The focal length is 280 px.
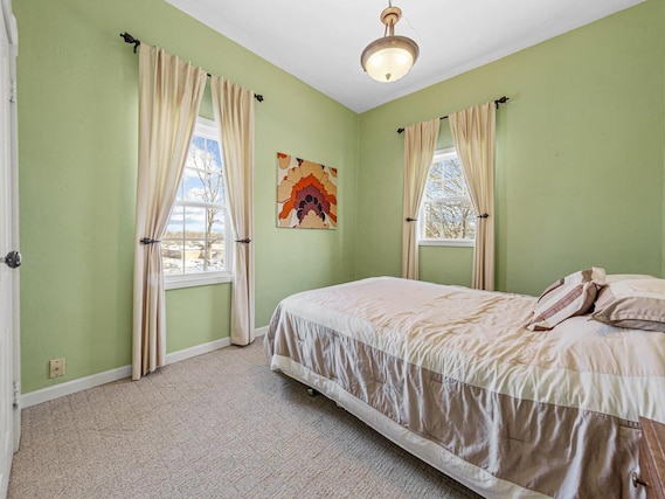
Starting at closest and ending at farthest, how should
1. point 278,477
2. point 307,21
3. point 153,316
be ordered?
point 278,477 → point 153,316 → point 307,21

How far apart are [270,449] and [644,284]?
200 centimetres

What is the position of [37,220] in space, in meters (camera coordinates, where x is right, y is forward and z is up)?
(-1.97, 1.76, 0.20)

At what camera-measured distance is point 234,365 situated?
2.44 meters

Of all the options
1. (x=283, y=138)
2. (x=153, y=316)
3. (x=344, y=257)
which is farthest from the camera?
(x=344, y=257)

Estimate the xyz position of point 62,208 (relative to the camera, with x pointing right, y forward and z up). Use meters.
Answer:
(-1.89, 1.85, 0.29)

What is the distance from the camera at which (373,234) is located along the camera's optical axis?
165 inches

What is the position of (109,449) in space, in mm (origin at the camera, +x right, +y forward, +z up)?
(-1206, 1439, -1076)

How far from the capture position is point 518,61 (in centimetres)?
298

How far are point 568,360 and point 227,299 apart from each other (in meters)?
2.66

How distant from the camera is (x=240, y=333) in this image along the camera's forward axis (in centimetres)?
283

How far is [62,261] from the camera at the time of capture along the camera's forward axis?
6.11 ft

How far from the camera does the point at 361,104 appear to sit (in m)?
4.11

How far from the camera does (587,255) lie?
2.68 meters

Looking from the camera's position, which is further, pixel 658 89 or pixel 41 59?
pixel 658 89

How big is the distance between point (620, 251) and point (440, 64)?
258 cm

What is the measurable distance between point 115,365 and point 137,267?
0.79m

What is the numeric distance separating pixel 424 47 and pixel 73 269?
3.77 m

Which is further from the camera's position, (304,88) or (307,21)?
(304,88)

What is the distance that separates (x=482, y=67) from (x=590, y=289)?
2.83m

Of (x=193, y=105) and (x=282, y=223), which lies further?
(x=282, y=223)

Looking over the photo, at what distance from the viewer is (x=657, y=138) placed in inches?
93.9

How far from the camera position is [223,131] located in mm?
2662
